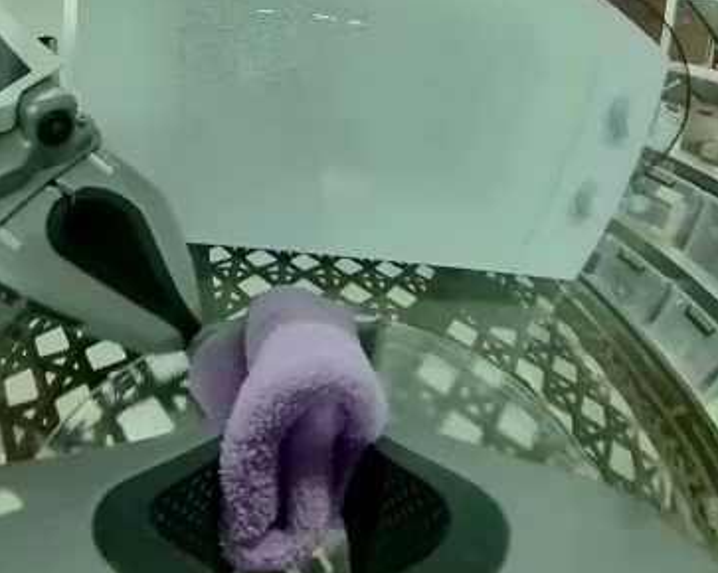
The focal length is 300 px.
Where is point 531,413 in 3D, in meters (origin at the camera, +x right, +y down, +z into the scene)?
(0.114, 0.083, 0.179)

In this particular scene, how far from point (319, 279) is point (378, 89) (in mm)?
152

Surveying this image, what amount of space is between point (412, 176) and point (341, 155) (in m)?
0.052

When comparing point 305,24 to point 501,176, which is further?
point 501,176

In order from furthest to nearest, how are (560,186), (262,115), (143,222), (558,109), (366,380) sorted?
(560,186)
(558,109)
(262,115)
(143,222)
(366,380)

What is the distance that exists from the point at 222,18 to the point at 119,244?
0.137 metres

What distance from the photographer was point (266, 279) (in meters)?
0.234

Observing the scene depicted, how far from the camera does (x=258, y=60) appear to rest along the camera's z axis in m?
0.136

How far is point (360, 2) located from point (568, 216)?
9.42 inches

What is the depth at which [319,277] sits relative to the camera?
0.253 metres

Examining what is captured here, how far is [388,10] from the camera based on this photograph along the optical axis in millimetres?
131

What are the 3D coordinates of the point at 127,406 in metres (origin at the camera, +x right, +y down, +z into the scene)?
(-0.113, 0.063, 0.117)

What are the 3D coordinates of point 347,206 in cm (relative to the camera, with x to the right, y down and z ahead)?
(-0.8, -5.6, 20.6)

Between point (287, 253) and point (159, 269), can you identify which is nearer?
point (159, 269)

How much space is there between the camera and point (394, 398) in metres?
0.168

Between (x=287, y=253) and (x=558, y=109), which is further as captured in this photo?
(x=287, y=253)

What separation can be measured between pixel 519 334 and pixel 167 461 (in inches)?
10.44

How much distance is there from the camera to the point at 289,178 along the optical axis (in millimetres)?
185

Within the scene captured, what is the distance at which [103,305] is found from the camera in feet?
0.326

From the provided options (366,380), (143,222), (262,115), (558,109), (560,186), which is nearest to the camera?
(366,380)

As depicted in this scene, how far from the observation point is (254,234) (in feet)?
0.669

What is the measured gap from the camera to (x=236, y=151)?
16.6 cm

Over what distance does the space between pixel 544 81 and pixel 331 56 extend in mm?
149
